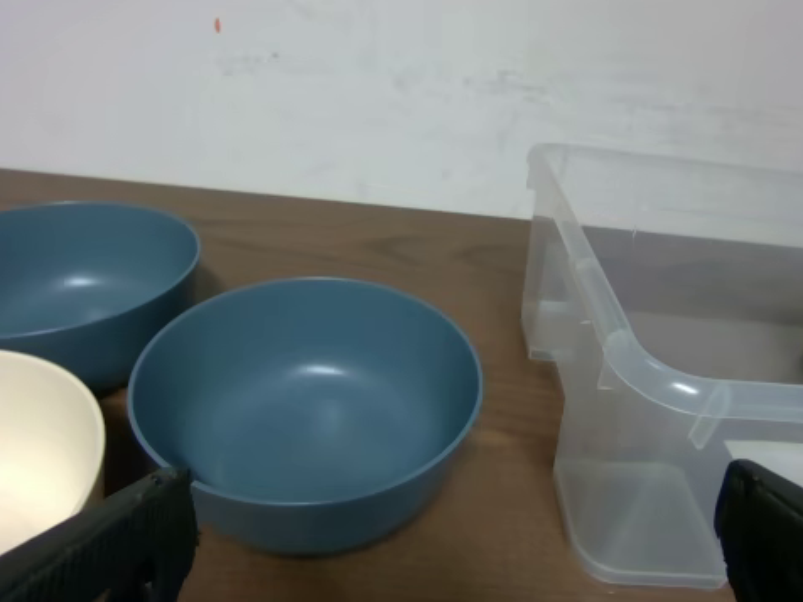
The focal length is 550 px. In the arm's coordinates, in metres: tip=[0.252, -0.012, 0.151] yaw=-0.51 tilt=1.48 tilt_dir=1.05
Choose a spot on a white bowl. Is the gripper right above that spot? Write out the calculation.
White bowl: pixel (0, 413)
Where the gripper would land: below the image
Offset right in the image ≈ -0.195 m
Offset up in the image ≈ 0.125 m
Image right, in the arm's axes = (cos(yaw), sin(yaw)) = (cos(-0.51), sin(-0.51)) = (0.873, -0.488)
Image up, in the arm's axes = (-sin(yaw), cos(yaw)) = (0.488, 0.873)
Move = offset right · image right + offset up · image up = -0.195 · (0.873, -0.488) + 0.125 · (0.488, 0.873) = (-0.109, 0.204) m
Goal = tip + move = (0.252, -0.012) + (-0.109, 0.204) = (0.143, 0.192) m
Length of the move = √((-0.109)² + 0.204²) = 0.231 m
Lined up (within 0.02 m)? 0.231 ≥ 0.02, so no
